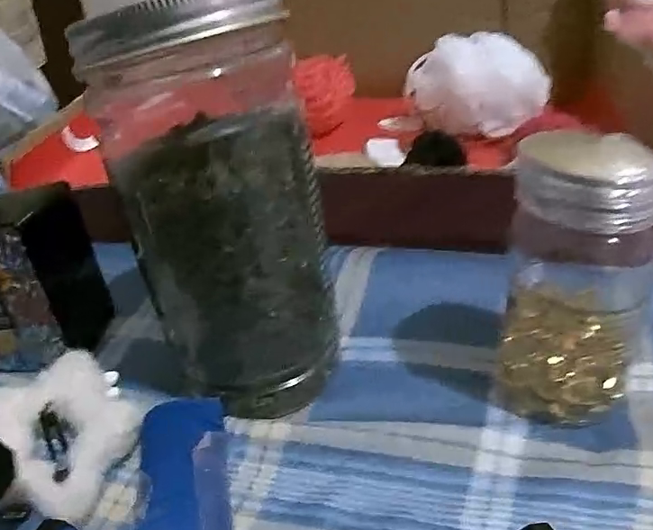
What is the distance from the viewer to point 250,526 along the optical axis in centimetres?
13.3

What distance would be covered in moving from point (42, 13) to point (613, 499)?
159.8 centimetres

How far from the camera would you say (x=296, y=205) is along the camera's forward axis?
147 millimetres

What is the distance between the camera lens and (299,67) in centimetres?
37.5

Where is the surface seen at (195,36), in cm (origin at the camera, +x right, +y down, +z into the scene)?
(-2.7, -5.1, 11.2)

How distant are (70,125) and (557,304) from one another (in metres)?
0.323

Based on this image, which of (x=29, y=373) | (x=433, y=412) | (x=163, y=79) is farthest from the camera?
(x=29, y=373)

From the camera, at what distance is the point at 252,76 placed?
0.124 meters

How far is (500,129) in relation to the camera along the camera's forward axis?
340mm

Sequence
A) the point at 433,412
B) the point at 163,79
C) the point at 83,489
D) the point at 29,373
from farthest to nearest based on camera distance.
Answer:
the point at 29,373 > the point at 433,412 > the point at 83,489 > the point at 163,79

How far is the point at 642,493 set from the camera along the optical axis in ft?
0.404

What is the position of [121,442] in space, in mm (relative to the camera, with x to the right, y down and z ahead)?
(-62, 52, 154)

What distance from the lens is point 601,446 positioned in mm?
140

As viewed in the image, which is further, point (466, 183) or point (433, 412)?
point (466, 183)

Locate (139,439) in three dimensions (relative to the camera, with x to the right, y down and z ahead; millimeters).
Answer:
(-59, 53, 160)

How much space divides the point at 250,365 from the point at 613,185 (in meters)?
0.110

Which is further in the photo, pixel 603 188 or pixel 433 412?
pixel 433 412

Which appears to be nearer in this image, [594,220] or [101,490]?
[594,220]

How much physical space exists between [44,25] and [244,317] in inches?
59.10

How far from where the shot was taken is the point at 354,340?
0.197 metres

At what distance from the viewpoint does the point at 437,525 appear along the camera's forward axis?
0.419 feet

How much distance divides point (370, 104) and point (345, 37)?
0.064 meters

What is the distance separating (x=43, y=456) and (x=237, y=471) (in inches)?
2.60
